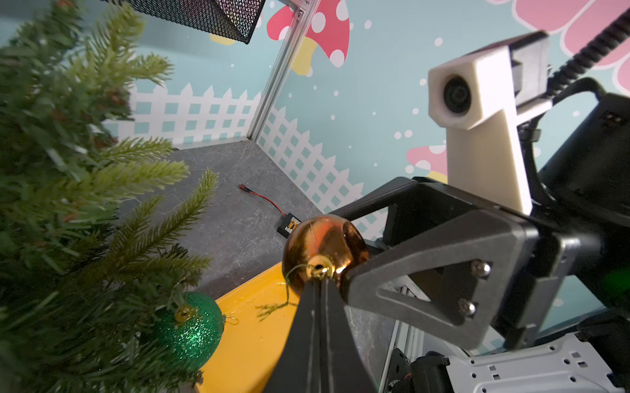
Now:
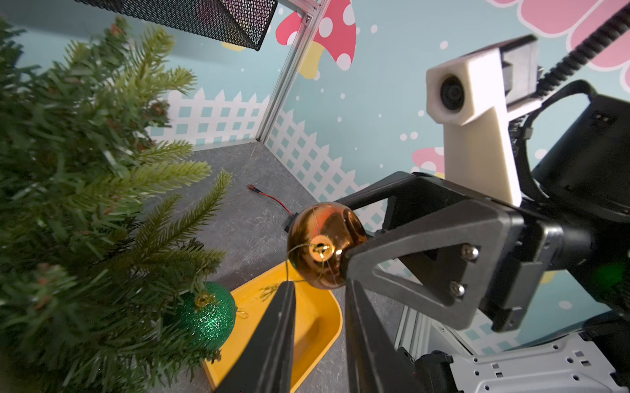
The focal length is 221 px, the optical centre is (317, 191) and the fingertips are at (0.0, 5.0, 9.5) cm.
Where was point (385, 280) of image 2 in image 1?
[389, 301]
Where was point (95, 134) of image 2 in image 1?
[35, 128]
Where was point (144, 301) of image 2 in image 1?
[115, 319]
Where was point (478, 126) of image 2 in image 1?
[485, 130]
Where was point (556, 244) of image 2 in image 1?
[573, 257]
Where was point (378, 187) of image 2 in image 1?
[378, 195]
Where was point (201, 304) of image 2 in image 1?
[182, 318]
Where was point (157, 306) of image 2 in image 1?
[130, 323]
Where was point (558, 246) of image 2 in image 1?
[575, 259]
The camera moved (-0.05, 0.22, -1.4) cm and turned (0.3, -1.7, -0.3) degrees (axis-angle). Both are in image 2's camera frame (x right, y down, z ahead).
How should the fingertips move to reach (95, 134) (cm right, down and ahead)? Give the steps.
Match in image 1: (35, 128)
Lens distortion: small
With the camera's turn undone = (35, 128) rotated by (-0.3, 1.7, 0.3) degrees = (52, 130)
Shift in x = 52 − 95 = -43 px
Pixels from centre = 52 − 317 = -265 px
Depth = (focal length × move right − pixels from centre × move ahead) / shift = (221 × (-0.05) − (-265) × (-1.4)) / (-43) = (-11.05 − 371) / (-43) = -382.05 / (-43) = 8.9 cm
Right of the camera ≈ -9.0 cm
Down from the camera ≈ -2.1 cm
From the fingertips = (right, down, depth) − fingertips = (-9.0, -2.1, 8.9) − (0.0, 5.0, 9.5) = (-9.0, -7.1, -0.6) cm
Between the fingers? no
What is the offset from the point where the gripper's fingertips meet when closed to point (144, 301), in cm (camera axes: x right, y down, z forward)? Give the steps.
Match in image 1: (115, 319)
Lens distortion: small
With the camera's turn undone = (115, 319) rotated by (-0.3, 1.7, 0.3) degrees = (126, 316)
Shift in x = 126 − 144 = -18 px
Pixels from centre = 126 − 317 = -191 px
Depth = (focal length × move right − pixels from centre × move ahead) / shift = (221 × (-0.05) − (-191) × (-1.4)) / (-18) = (-11.05 − 267.4) / (-18) = -278.45 / (-18) = 15.5 cm
Right of the camera ≈ -12.2 cm
Down from the camera ≈ 7.2 cm
From the fingertips = (right, down, depth) − fingertips = (-12.2, 7.2, 15.5) − (0.0, 5.0, 9.5) = (-12.2, 2.2, 6.0) cm
Between the fingers? no
